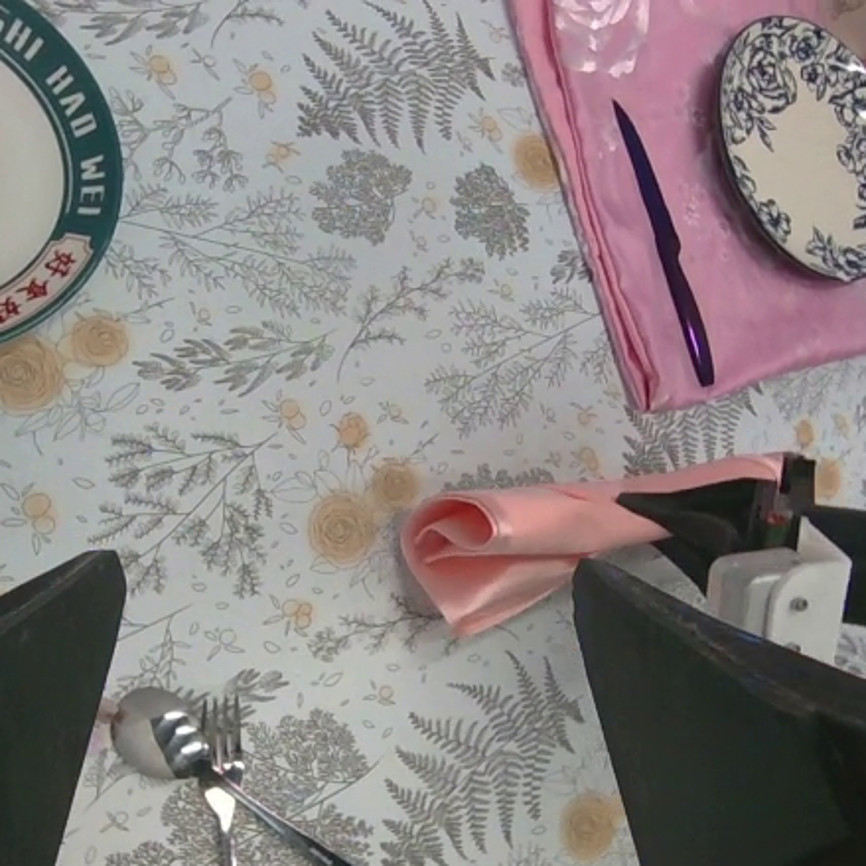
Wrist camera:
Question: Am I to the right of the shiny silver spoon located at (158, 738), meaning I should slide left? (yes/no)
Answer: Yes.

Question: Forward gap along the gripper's pointing direction between gripper tips and the shiny silver spoon located at (158, 738)? (in centimeters) Leave out the unit.
Answer: 6.1

